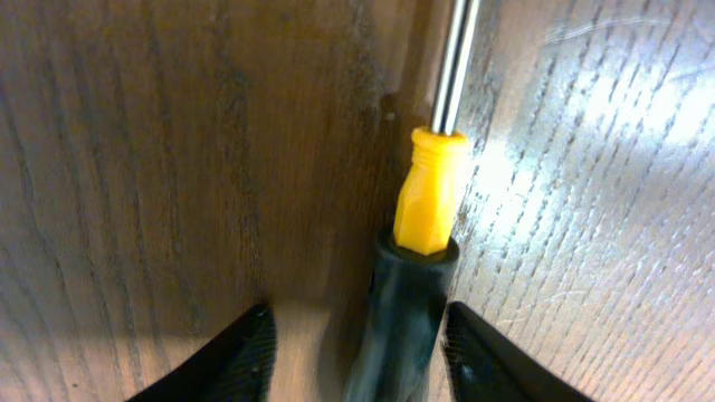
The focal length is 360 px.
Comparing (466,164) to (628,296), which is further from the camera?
(628,296)

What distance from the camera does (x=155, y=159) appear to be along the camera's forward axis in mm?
75

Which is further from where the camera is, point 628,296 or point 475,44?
point 628,296

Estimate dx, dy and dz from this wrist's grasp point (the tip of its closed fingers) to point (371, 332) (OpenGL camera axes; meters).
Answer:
(0.004, 0.005, 0.014)

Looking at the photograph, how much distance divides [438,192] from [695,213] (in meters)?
0.074

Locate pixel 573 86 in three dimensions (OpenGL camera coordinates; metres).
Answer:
(0.046, 0.023, -0.075)

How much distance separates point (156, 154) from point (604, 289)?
0.393ft

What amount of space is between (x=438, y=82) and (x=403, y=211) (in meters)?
0.026

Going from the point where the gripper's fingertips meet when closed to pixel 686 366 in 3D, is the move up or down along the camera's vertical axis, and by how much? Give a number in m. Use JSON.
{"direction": "down", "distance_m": 0.021}

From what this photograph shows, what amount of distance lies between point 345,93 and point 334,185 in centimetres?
2.0

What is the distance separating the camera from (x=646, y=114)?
7.8 centimetres

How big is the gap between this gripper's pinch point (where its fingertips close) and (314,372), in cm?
2.4

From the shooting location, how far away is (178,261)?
8.7 centimetres

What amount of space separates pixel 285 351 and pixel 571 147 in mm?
90

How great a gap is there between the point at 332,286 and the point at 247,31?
0.201 feet

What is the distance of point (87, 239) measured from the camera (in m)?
0.083

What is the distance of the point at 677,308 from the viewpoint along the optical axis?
0.107 metres

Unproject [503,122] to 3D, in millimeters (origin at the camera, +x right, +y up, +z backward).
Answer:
(32, 16, -77)

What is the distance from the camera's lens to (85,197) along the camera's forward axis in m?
0.078

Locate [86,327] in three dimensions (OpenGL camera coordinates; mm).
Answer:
(-70, -34, -94)

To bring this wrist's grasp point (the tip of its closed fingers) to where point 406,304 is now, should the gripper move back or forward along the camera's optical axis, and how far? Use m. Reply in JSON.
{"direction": "back", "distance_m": 0.019}

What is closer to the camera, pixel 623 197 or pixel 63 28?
pixel 63 28

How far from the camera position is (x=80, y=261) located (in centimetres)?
8.5

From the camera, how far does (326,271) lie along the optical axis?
9.1 centimetres

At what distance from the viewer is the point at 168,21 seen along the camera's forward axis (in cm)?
6.4
